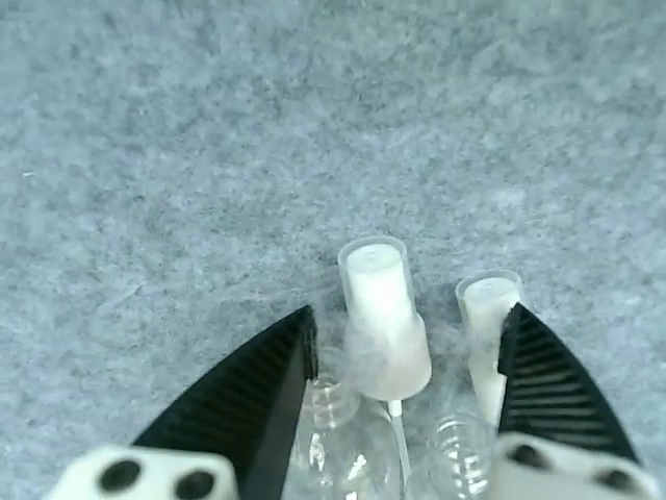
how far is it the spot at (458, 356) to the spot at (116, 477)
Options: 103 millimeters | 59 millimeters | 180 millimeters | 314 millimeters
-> 103 millimeters
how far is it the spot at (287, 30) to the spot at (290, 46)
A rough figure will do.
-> 3 millimeters
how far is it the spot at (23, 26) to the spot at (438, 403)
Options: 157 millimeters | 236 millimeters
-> 157 millimeters
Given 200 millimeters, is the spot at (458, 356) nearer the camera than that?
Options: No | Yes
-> Yes
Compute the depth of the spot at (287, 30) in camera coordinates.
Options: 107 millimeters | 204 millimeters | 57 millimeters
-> 107 millimeters
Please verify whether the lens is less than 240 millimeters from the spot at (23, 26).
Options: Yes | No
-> Yes
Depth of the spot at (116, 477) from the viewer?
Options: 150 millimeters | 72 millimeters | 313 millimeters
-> 72 millimeters
